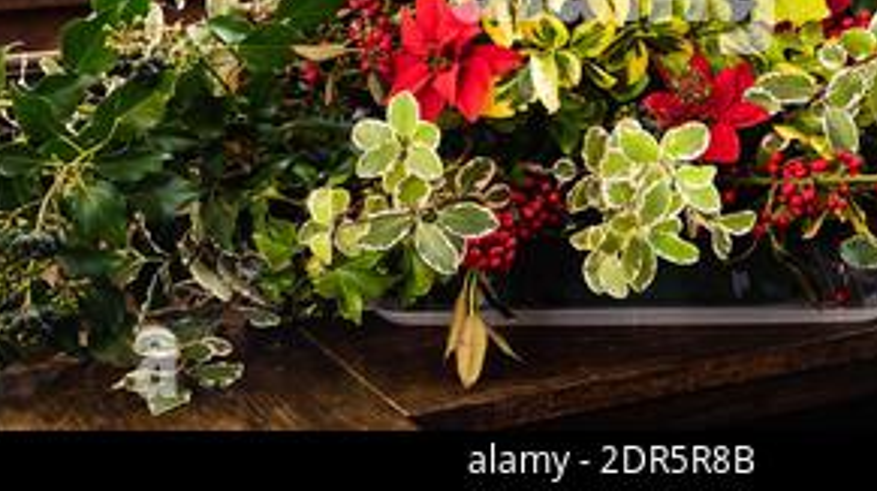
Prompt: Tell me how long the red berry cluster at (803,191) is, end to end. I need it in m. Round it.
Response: 0.10 m

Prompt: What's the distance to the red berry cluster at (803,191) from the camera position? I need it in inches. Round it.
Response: 89 in

